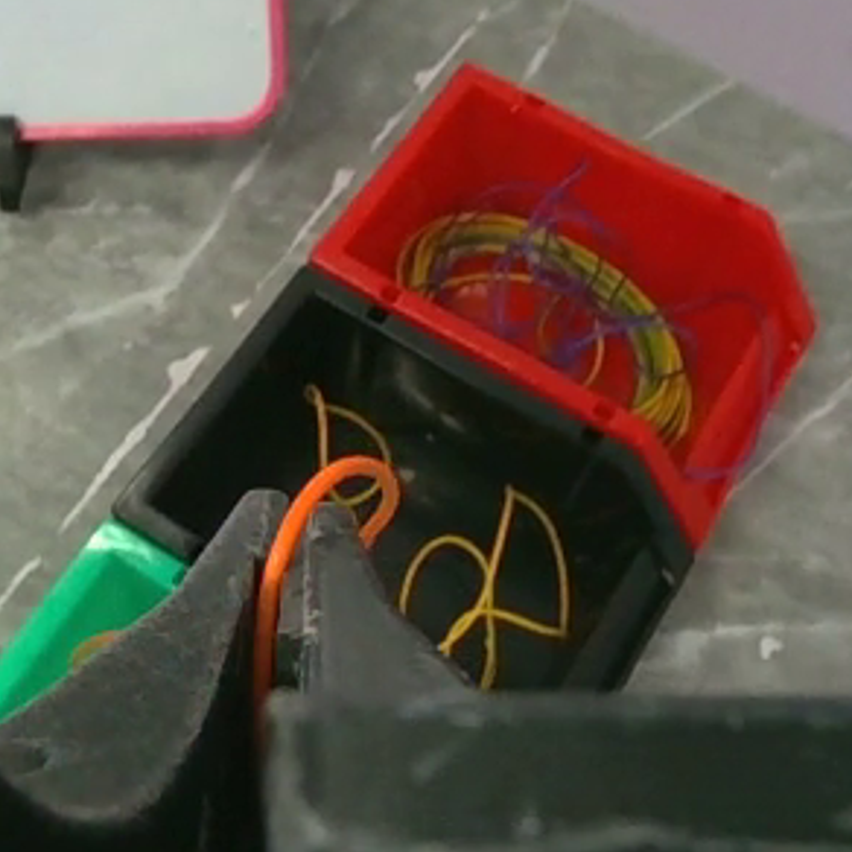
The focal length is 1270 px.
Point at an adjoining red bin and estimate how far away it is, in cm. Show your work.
Pixel: (535, 240)
Edges: (406, 140), (768, 405)
Span in pixels = √((768 - 406)² + (405 - 140)²) = 449 px
Physical span ≈ 17.9 cm
Depth = focal length × physical span / span in pixels = 1270 × 17.9 / 449 = 50.6 cm
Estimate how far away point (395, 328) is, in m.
0.464
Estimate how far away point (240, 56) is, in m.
0.540
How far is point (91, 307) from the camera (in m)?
0.553
